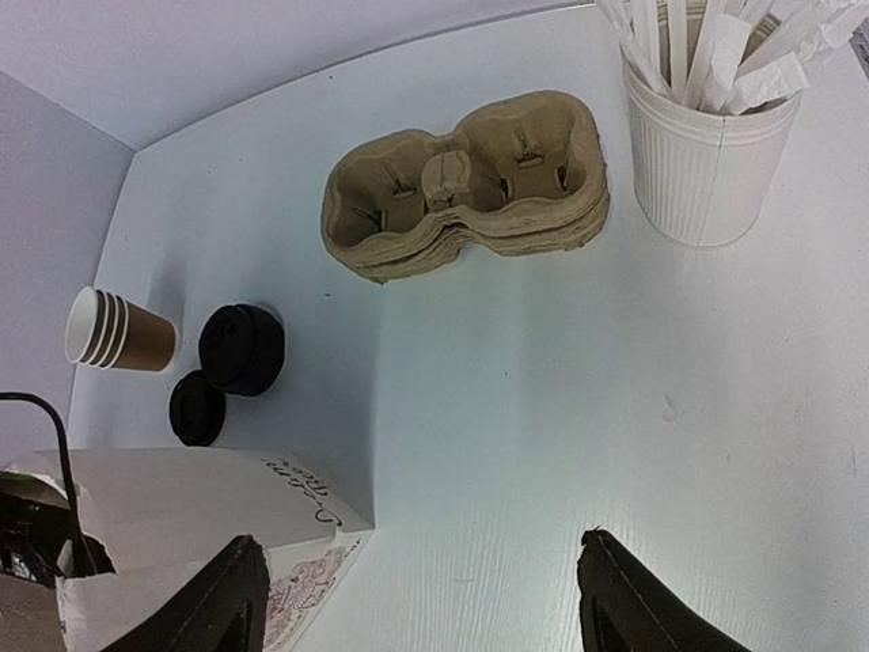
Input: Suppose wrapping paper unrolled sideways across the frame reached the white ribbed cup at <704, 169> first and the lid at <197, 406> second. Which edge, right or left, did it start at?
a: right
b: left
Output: a: right
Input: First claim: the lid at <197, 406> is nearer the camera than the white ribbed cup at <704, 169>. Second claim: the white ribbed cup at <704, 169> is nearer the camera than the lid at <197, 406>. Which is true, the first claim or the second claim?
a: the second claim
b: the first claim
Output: a: the second claim
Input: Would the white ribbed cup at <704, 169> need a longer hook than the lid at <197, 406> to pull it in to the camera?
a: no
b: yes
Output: a: no
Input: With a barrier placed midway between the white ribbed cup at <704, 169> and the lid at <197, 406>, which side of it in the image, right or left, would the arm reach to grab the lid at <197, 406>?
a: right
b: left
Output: b: left
